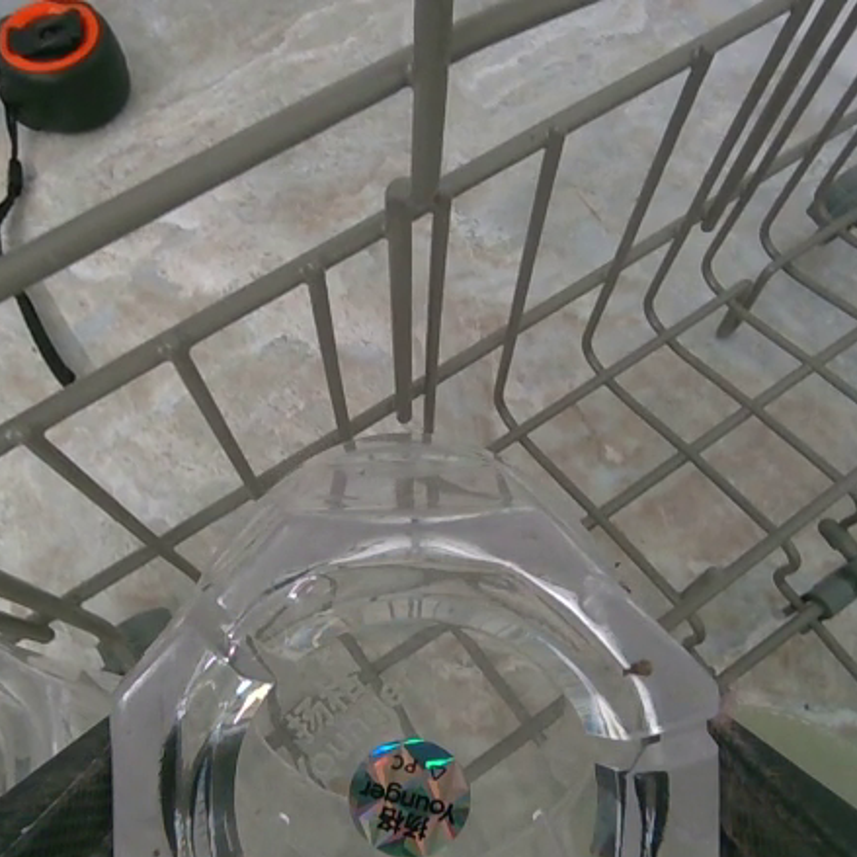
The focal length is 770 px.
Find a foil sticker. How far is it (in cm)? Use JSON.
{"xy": [405, 799], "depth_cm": 8.8}
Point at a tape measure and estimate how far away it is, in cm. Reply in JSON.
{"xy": [61, 59], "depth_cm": 33.2}
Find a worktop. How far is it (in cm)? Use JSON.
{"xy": [219, 118], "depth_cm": 36.5}
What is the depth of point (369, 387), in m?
0.312
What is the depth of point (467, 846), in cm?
8.7
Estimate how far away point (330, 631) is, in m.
0.090
